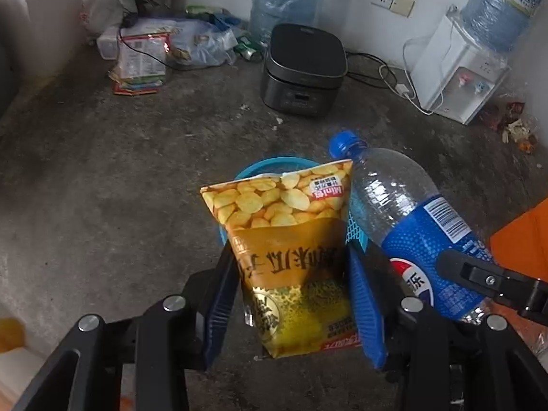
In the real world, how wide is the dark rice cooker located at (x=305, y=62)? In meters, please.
0.224
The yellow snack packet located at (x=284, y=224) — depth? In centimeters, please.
11.1
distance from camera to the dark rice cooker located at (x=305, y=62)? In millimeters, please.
772
